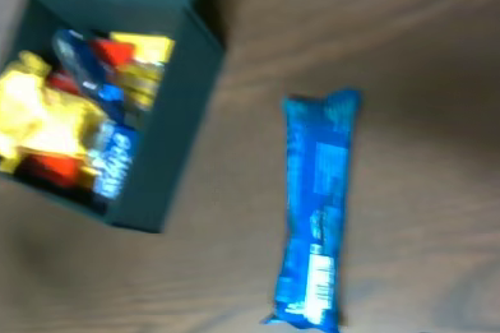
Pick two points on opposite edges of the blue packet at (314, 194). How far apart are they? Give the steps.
True size ~ 16.6 cm
Endpoints: (303, 328), (322, 100)
Size in the image = sqrt((322 - 303)**2 + (328 - 100)**2) = 229 px
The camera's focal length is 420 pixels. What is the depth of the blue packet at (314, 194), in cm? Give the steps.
Distance = focal length * true size / size in the image = 420 * 16.6 / 229 = 30.4 cm
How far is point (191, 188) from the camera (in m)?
0.381
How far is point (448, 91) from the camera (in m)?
0.299
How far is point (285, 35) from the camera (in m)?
0.362
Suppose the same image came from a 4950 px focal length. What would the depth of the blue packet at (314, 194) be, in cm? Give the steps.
Distance = focal length * true size / size in the image = 4950 * 16.6 / 229 = 358.8 cm
